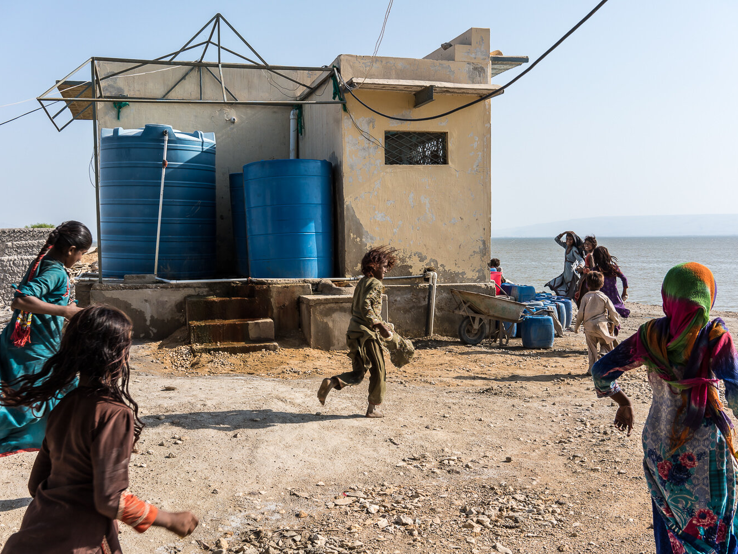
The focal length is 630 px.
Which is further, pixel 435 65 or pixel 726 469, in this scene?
pixel 435 65

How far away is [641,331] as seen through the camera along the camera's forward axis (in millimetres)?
2624

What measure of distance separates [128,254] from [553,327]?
6.23 m

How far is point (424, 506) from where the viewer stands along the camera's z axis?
3.74 metres

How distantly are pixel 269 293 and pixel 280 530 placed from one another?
5.19 meters

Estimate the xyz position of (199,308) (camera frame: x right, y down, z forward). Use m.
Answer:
(-2.18, 0.41, 8.17)

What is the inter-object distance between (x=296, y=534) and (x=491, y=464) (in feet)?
5.46

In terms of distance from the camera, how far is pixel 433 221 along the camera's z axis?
937cm

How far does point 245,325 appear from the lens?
7.96 metres

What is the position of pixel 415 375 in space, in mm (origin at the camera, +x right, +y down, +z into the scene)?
(542, 1147, 7342)

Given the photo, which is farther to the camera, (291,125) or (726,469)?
(291,125)

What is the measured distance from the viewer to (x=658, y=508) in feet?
8.52

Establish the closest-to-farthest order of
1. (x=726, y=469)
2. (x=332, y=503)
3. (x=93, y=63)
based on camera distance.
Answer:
(x=726, y=469), (x=332, y=503), (x=93, y=63)

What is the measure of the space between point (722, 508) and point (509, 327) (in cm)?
711

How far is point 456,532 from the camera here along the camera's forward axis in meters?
3.42

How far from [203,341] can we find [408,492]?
4.56 metres

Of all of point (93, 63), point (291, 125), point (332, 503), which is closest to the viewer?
point (332, 503)

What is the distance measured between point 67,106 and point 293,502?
25.2ft

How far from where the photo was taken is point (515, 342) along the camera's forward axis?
10.0m

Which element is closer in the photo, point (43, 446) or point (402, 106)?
point (43, 446)

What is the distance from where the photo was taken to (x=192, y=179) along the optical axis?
922 cm

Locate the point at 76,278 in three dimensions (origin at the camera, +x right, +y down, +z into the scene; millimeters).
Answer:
(-4818, 18, 10496)

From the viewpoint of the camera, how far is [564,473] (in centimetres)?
426
